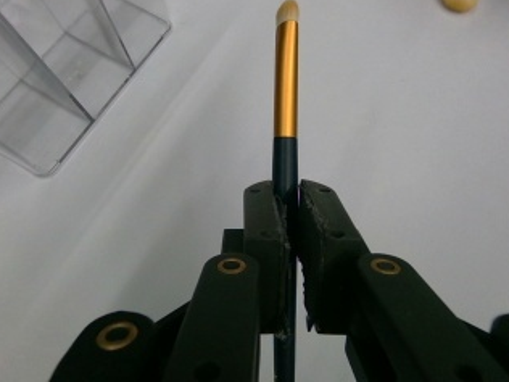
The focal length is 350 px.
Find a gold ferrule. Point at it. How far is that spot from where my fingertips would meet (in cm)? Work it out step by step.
Where the fingertips would meet: at (286, 211), depth ≈ 11.4 cm
Gold ferrule: at (287, 28), depth ≈ 9.3 cm
Ahead = object depth − fingertip depth = 9.3 − 11.4 = -2.1 cm
Right of the fingertips ≈ -0.1 cm
Down from the fingertips ≈ -5.0 cm
Straight-line distance = √(ahead² + right² + down²) = √((-2.1)² + (-0.1)² + (-5.0)²) = 5.4 cm
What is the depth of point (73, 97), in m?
0.183
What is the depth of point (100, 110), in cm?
21.0
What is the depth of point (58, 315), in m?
0.178
